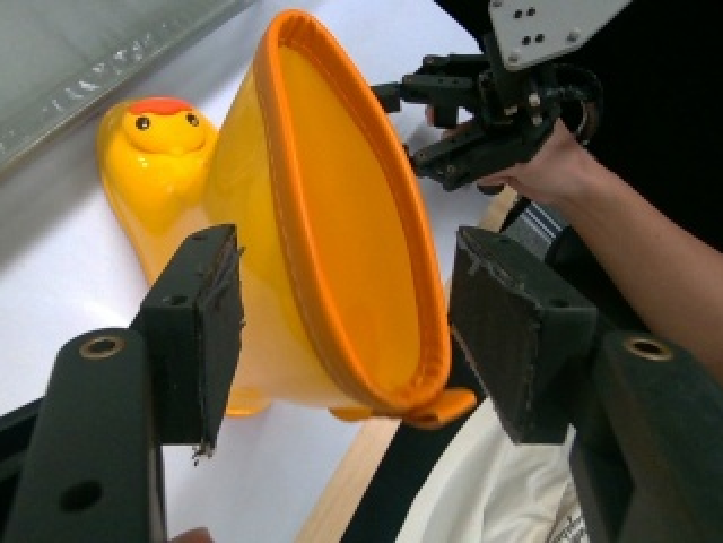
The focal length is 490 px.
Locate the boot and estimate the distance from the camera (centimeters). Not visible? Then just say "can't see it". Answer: x=335, y=227, 18.8 cm
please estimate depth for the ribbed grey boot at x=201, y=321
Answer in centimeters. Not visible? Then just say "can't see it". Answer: can't see it
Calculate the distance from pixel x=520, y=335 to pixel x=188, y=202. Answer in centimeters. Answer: Around 22.1 cm, point to point.
